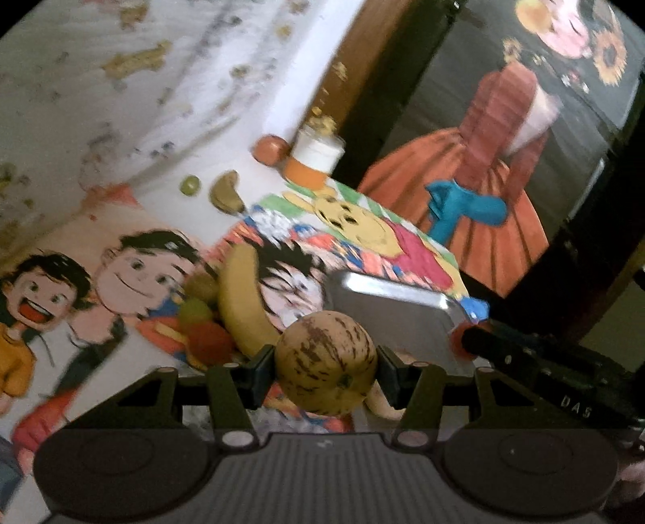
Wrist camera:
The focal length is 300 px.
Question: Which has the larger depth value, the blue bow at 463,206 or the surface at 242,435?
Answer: The blue bow at 463,206

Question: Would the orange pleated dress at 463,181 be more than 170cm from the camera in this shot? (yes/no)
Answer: No

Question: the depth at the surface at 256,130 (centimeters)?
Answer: 51.9cm

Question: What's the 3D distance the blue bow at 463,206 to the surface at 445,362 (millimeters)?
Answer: 596mm

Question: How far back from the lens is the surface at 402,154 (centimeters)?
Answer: 72.6cm

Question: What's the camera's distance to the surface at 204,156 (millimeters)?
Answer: 397mm

